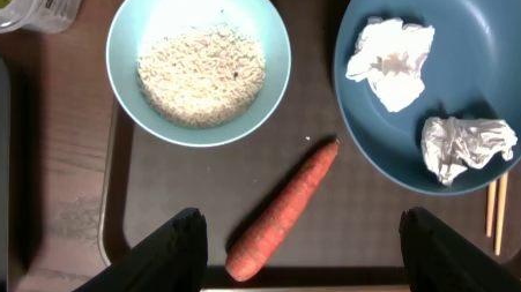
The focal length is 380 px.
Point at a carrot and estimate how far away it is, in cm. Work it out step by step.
Location: (258, 244)
Edges: (232, 275), (338, 148)
Apparent span = √((338 - 232)² + (275 - 148)²) = 165 px
Actual span ≈ 12.6 cm
Distance from the camera = focal length · actual span / apparent span = 380 · 12.6 / 165 = 29.0 cm
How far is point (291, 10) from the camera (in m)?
0.31
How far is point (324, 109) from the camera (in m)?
0.32
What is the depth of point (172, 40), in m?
0.28
